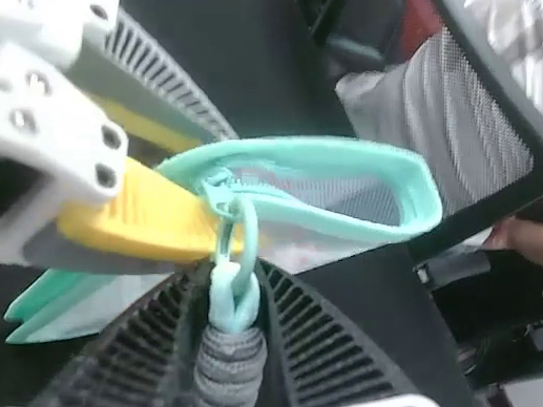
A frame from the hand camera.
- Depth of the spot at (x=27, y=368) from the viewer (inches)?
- 10.5 inches.
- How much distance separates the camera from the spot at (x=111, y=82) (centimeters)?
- 13.9 centimeters.
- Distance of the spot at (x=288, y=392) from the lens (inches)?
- 3.3 inches.
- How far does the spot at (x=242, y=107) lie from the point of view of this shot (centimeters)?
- 48.2 centimeters.
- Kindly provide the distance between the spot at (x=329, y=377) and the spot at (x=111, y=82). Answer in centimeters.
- 10.2 centimeters.
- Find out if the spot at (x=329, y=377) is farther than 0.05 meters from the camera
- Yes.
